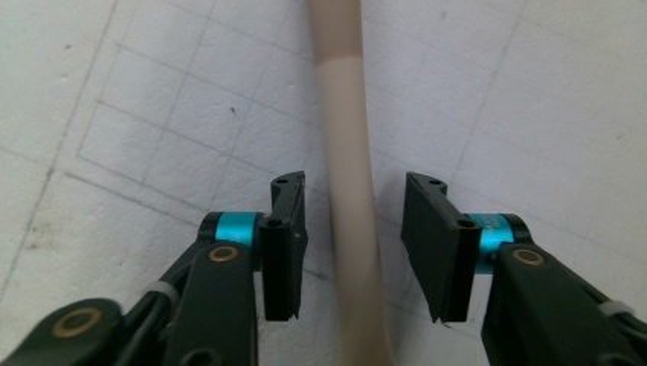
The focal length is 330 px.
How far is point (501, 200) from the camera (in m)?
0.111
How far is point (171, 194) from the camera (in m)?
0.112
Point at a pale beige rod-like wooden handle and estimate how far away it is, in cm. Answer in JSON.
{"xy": [347, 166], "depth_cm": 8.9}
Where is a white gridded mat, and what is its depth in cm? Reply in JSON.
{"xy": [145, 138], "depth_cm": 11.2}
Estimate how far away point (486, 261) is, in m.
0.073
